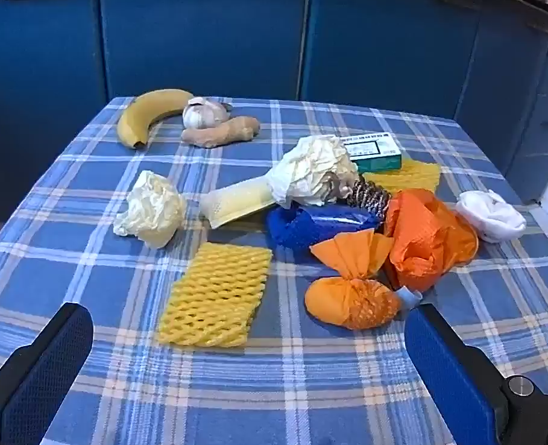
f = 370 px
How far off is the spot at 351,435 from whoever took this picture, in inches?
7.2 in from the camera.
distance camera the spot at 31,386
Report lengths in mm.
That's 66 mm.
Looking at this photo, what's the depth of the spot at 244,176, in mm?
I'd estimate 371 mm.
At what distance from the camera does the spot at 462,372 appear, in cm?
I'd estimate 7.4 cm.
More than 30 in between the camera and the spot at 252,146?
No
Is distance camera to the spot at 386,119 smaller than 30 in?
Yes
